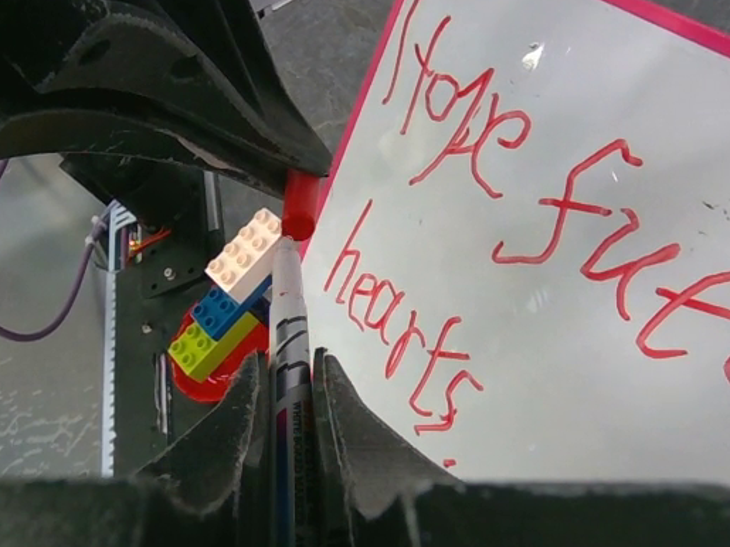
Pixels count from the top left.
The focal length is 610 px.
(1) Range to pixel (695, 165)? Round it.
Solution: ~0.23 metres
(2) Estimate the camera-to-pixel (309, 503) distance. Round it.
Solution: ~0.11 metres
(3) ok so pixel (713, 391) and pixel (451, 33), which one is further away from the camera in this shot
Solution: pixel (451, 33)
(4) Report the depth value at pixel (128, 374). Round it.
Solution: ~0.51 metres
